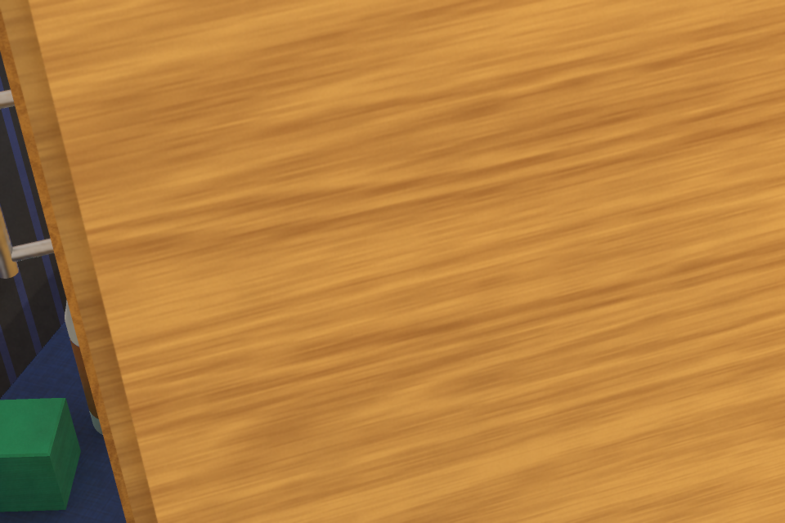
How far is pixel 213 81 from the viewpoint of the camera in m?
0.33

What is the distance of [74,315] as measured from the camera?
2.172ft

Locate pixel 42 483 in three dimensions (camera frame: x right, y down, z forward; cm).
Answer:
(-22.0, 14.0, 94.7)

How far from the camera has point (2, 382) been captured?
120.9 cm

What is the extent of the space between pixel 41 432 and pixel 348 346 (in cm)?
60.0

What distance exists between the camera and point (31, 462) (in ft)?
3.07

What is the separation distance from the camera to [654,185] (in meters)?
0.39

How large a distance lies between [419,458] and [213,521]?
0.196 feet

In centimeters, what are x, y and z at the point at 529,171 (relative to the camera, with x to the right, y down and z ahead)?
(3.4, -2.2, 37.4)

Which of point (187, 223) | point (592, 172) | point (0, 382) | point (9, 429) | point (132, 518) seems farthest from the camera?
point (0, 382)

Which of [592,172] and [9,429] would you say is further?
[9,429]

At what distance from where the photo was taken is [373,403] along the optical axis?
15.95 inches

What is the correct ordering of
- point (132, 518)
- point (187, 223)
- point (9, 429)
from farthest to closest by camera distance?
point (9, 429) → point (132, 518) → point (187, 223)

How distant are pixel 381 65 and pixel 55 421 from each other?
2.173 feet

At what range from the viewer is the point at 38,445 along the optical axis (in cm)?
93.7

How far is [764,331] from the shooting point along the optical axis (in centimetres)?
43.6

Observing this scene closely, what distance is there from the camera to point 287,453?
1.333ft

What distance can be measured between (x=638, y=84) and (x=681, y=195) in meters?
0.04

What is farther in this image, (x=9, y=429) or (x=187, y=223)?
(x=9, y=429)

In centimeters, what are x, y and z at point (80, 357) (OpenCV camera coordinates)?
(-20.2, 6.2, 97.2)

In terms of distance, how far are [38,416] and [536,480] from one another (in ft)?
1.91
